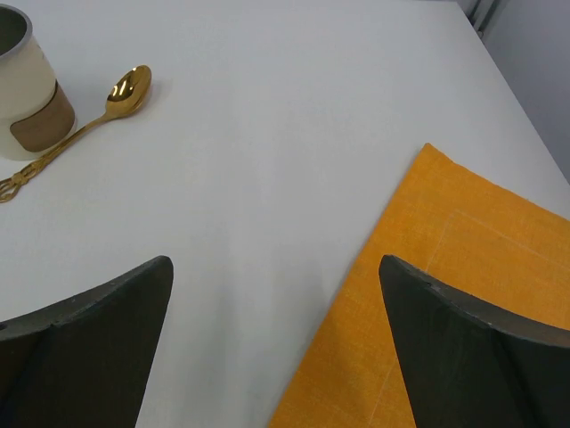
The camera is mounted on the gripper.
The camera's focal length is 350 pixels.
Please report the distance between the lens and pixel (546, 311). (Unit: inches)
8.8 inches.

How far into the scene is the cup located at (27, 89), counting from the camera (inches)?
9.1 inches.

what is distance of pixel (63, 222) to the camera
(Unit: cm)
24.3 centimetres.

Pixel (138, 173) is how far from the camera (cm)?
27.0 centimetres.

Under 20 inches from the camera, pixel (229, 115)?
Yes.

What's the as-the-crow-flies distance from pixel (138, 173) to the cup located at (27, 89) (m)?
0.088 metres.

